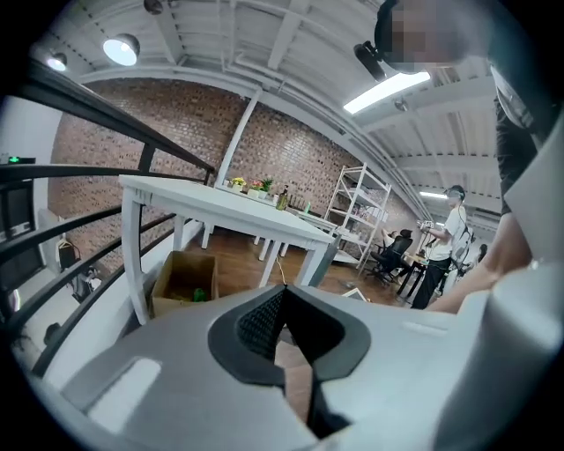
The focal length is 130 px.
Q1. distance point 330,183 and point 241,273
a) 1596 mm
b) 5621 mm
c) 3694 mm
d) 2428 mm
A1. a

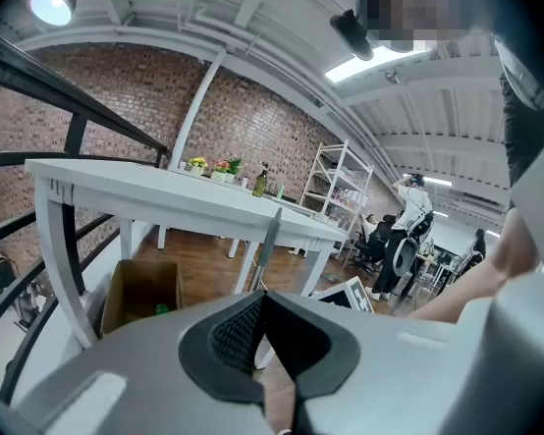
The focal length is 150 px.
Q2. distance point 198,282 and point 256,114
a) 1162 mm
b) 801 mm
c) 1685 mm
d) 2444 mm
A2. c

